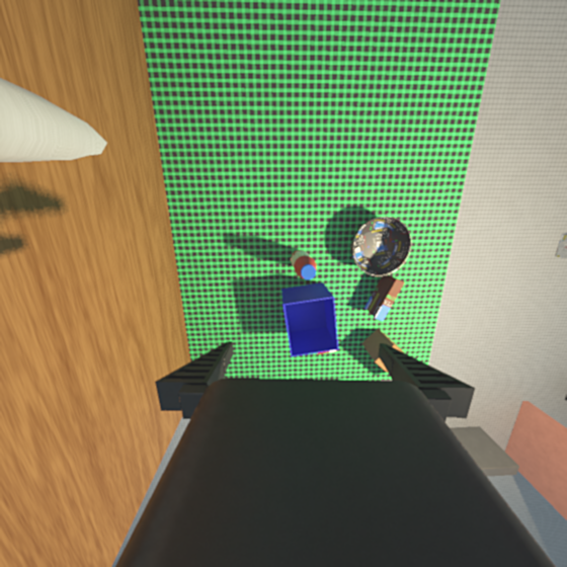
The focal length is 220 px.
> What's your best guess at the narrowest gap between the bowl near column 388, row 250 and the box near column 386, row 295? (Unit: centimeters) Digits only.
2.0
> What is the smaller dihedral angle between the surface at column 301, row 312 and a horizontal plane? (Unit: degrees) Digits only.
0
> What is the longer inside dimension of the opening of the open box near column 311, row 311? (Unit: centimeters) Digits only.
13.8
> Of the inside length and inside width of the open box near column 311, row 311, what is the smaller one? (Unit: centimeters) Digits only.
11.6
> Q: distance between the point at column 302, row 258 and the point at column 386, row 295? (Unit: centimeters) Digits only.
26.0
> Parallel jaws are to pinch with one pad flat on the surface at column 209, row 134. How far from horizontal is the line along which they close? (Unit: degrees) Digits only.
90
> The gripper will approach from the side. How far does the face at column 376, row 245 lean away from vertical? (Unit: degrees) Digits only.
90
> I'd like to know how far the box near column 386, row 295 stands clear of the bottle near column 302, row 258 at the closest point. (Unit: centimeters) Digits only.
21.3
